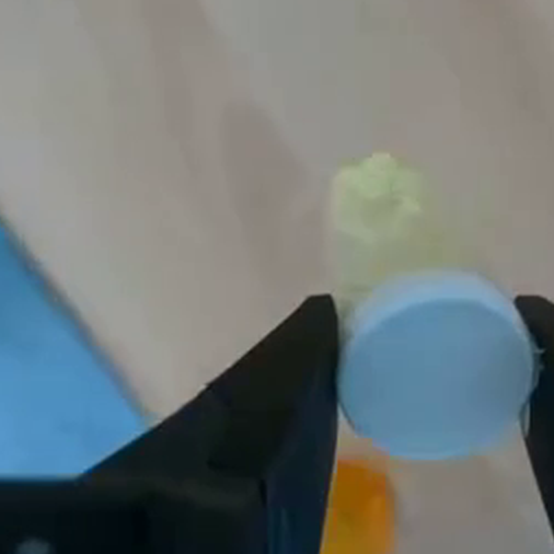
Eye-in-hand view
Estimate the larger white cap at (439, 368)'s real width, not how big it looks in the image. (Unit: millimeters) 24 millimeters
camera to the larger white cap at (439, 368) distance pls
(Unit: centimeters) 8.7 centimeters
